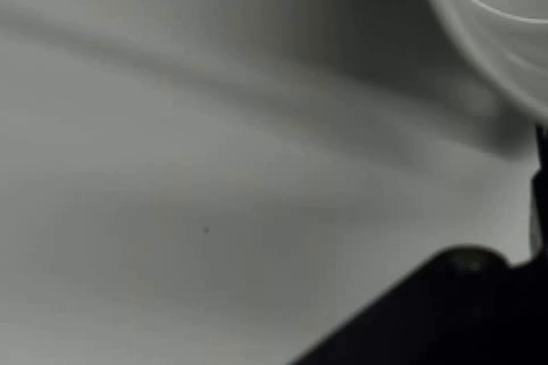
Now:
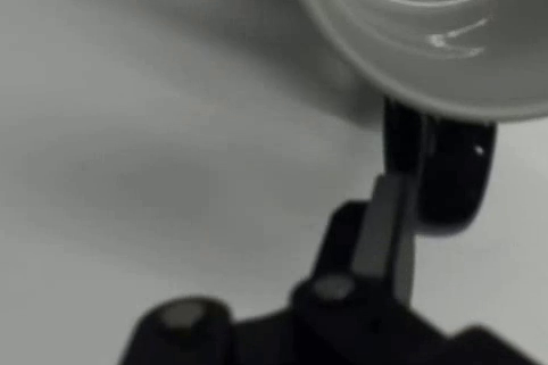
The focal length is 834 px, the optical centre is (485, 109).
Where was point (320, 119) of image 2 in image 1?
[445, 158]
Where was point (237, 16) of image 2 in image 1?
[351, 56]
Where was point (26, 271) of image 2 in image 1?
[152, 347]
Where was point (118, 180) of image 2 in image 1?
[240, 242]
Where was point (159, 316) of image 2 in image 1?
on the gripper
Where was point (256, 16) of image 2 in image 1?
[371, 54]
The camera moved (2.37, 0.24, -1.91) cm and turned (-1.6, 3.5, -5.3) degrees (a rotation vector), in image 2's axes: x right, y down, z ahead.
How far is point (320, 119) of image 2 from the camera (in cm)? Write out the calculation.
Match in image 1: (445, 158)
Lens distortion: small
Corrected for the turn = (445, 158) rotated by (1.6, -3.5, 5.3) degrees = (391, 129)
Disparity in x = 391 - 320 = 71 px
Pixels from centre = 391 - 485 = -94 px
Depth = (focal length * move right - pixels from centre * move ahead) / disparity = (834 * 2.37 - (-94) * (-1.91)) / 71 = (1976.58 - 179.54) / 71 = 1797.04 / 71 = 25.3 cm
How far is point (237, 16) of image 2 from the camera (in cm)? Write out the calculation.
Match in image 1: (351, 56)
Lens distortion: small
Corrected for the turn = (351, 56) rotated by (1.6, -3.5, 5.3) degrees = (305, 17)
Disparity in x = 305 - 237 = 68 px
Pixels from centre = 305 - 485 = -180 px
Depth = (focal length * move right - pixels from centre * move ahead) / disparity = (834 * 2.37 - (-180) * (-1.91)) / 68 = (1976.58 - 343.8) / 68 = 1632.78 / 68 = 24.0 cm
